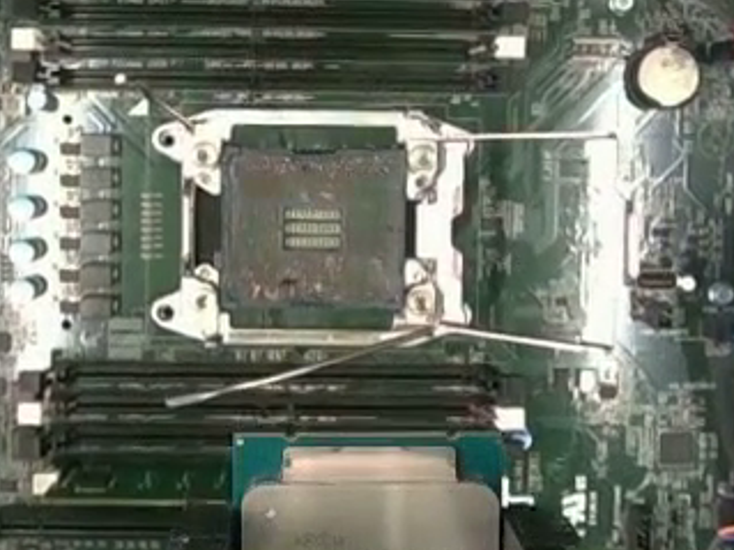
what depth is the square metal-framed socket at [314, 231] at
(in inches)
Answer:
11.6 in.
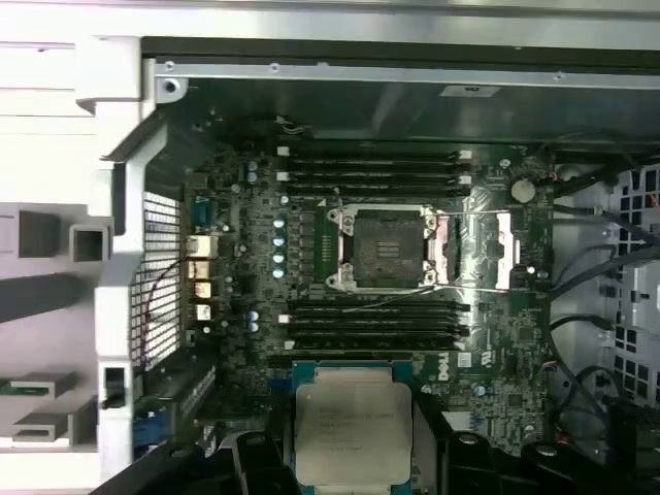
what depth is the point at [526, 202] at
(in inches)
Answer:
13.8 in.
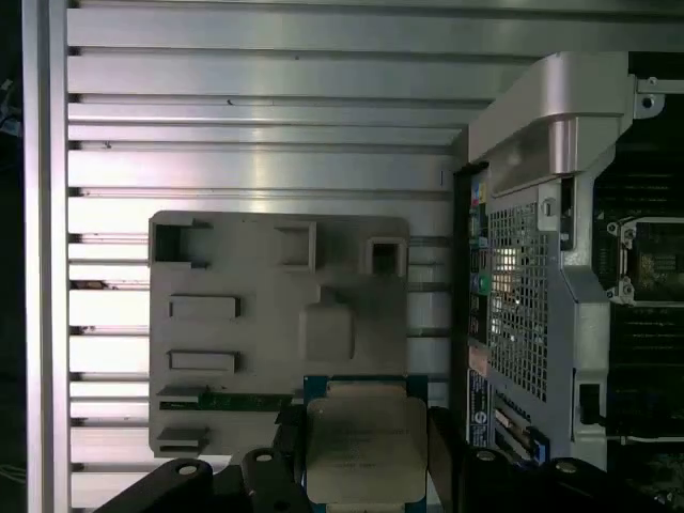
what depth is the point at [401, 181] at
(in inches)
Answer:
14.4 in.
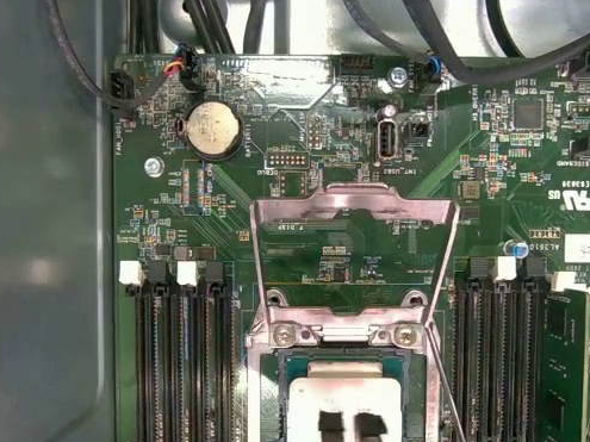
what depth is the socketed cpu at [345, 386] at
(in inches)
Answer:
6.9 in.
